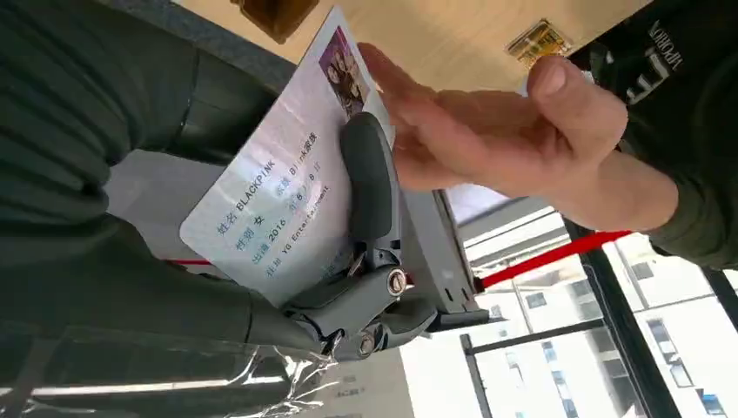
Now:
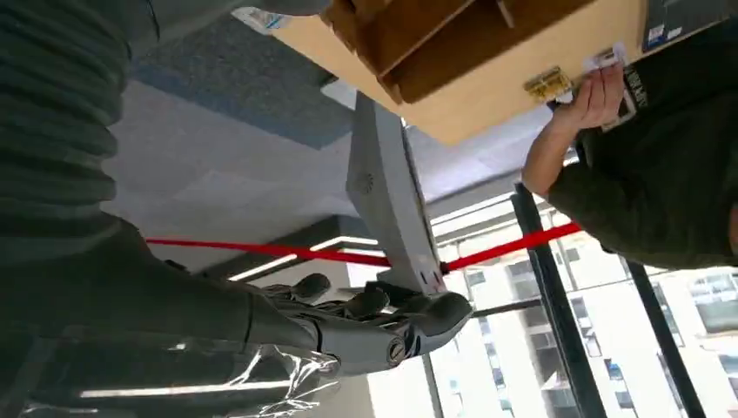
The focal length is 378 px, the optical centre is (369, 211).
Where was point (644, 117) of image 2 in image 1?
[681, 82]
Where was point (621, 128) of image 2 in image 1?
[654, 97]
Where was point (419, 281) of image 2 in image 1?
[443, 298]
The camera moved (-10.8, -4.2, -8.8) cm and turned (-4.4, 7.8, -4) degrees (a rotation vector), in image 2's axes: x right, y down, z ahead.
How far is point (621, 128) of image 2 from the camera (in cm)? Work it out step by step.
Same point in image 1: (654, 97)
Lens distortion: small
Without the rotation = (654, 97) rotated by (4.4, -7.8, 4) degrees = (593, 94)
Parallax in y = 94 − 128 = -34 px
Pixels from centre = 94 − 211 = -117 px
Depth = (focal length × move down − pixels from centre × move ahead) ÷ parallax = (378 × (-4.2) − (-117) × (-8.8)) ÷ (-34) = (-1587.6 − 1029.6) ÷ (-34) = -2617.2 ÷ (-34) = 77.0 cm
